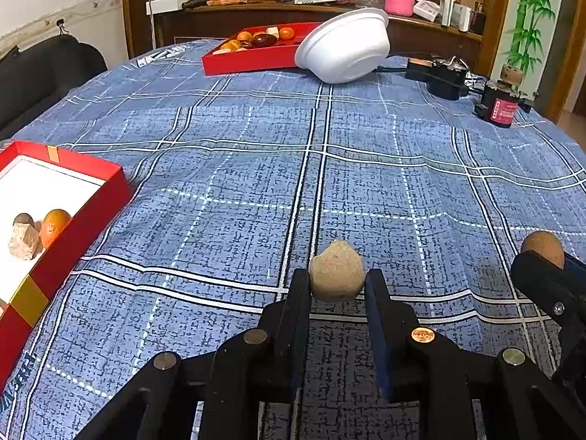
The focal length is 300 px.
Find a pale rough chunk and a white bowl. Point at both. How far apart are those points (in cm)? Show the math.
Pale rough chunk: at (336, 271), depth ≈ 11.7 cm
White bowl: at (347, 47), depth ≈ 34.0 cm
Gap in the image plane ≈ 22.3 cm
Depth gap = 34.0 - 11.7 = 22.3 cm
Straight-line distance = √(gap in the image plane² + depth gap²) = √(22.3² + 22.3²) = 31.5 cm
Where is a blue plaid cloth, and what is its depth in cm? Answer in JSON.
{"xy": [247, 172], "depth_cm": 23.8}
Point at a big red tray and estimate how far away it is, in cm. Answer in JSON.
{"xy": [106, 185], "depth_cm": 17.6}
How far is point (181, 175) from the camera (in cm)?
22.9
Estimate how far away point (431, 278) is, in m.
0.175
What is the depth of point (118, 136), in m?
0.273
